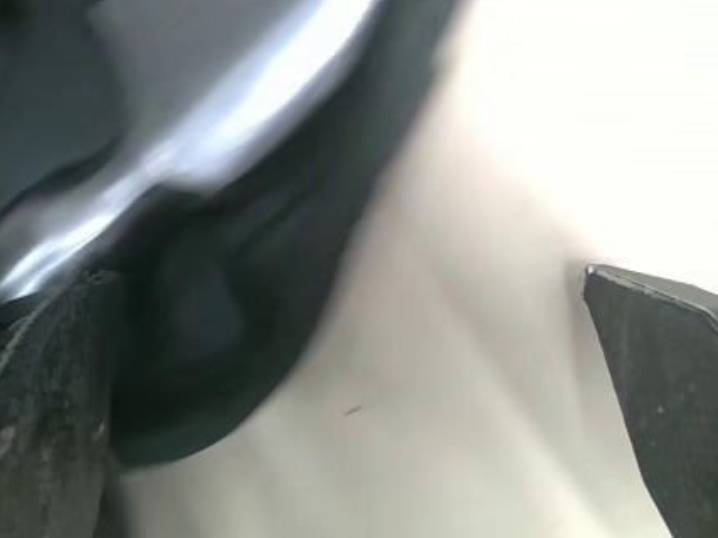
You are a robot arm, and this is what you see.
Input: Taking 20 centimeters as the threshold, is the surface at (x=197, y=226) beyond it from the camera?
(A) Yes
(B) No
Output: (B)
